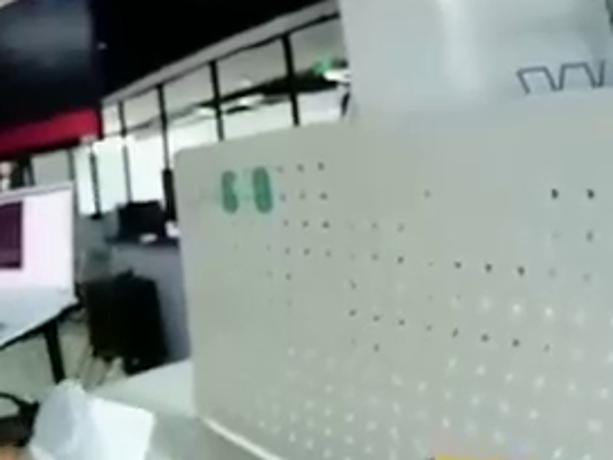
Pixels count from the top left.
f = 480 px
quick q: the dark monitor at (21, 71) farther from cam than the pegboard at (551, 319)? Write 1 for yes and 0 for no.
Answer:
1
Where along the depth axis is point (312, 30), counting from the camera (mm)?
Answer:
3948
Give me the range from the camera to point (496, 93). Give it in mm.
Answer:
2620
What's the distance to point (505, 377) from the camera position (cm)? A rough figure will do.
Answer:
32
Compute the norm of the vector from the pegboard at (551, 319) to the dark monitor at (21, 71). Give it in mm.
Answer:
899
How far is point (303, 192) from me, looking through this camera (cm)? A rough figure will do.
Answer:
44
